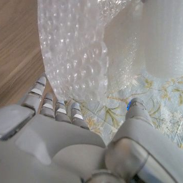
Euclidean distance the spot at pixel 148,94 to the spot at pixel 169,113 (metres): 0.108
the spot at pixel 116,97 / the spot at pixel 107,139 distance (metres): 0.191
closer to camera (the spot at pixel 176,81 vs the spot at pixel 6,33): spot at pixel 6,33
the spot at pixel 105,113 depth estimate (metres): 0.553
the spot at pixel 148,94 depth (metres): 0.573
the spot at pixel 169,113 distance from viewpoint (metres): 0.545
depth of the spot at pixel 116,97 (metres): 0.578
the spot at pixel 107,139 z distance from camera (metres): 0.517
